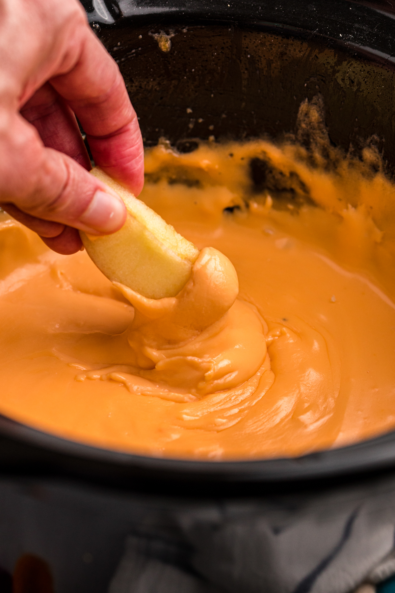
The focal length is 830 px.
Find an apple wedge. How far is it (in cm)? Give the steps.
Pixel: (141, 249)
Edges: (92, 171), (179, 290)
Span in pixels = √((179 - 92)² + (290 - 171)²) = 147 px
True span ≈ 5.0 cm
Distance from the camera = focal length · true span / span in pixels = 830 · 5.0 / 147 = 28.2 cm
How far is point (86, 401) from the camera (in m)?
0.287
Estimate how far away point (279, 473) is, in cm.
19.1
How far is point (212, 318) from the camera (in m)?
0.289
